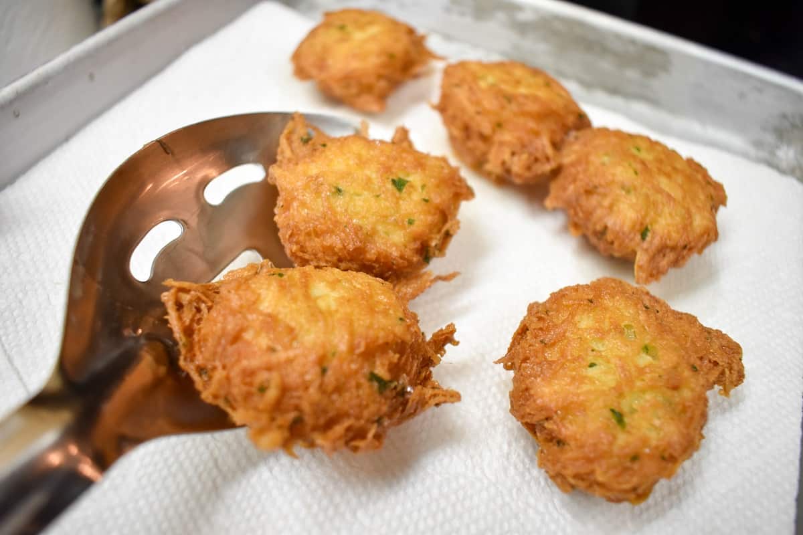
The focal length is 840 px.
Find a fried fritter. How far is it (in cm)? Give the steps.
Position in the image: (306, 355)
Edge pixels: (169, 322), (458, 394)
Size in pixels = √((458 - 169)² + (394 - 322)²) = 298 px
Actual size ≈ 6.8 cm
Distance = focal length × actual size / size in pixels = 840 × 6.8 / 298 = 19.2 cm
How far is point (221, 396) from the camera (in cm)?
18.9
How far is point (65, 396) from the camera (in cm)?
18.0
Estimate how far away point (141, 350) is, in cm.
19.8
